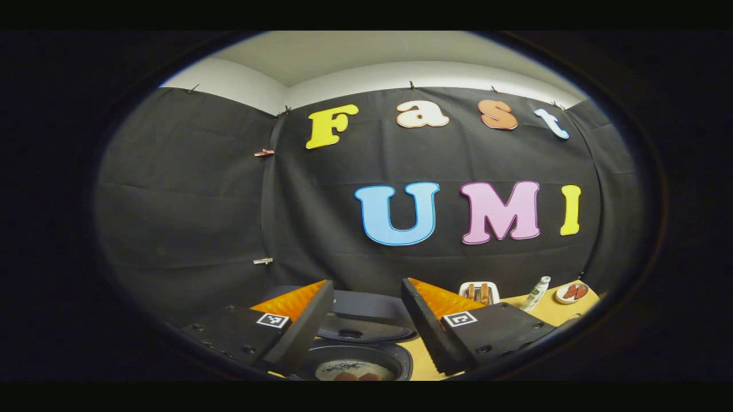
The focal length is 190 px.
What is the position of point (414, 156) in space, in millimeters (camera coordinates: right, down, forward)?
(195, -247, 702)

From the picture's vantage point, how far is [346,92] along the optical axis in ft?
2.880

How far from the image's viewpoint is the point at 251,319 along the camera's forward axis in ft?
0.199

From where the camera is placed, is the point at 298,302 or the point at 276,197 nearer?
the point at 298,302

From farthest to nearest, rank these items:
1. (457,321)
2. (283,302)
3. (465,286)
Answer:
(465,286), (283,302), (457,321)

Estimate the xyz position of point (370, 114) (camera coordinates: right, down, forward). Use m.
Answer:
(0.019, -0.505, 0.750)

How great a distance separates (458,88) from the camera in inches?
24.43

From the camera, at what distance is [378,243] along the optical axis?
759 mm

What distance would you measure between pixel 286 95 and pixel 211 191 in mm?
1024

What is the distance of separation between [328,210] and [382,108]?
602 mm

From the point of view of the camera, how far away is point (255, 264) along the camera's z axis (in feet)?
2.749

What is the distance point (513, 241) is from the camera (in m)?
0.580

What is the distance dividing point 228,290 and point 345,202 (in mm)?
811

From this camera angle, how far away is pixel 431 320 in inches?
2.94

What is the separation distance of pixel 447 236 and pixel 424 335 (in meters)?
0.681

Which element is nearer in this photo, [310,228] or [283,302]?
[283,302]

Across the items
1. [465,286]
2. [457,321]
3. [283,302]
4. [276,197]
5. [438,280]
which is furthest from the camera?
[276,197]

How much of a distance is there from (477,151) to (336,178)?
630mm

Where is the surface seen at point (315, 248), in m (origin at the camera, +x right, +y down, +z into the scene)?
(-0.242, 0.212, 0.829)

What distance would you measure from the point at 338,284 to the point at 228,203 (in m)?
0.716

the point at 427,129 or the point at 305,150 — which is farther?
the point at 305,150

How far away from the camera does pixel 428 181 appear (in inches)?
27.18

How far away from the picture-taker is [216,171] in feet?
2.127
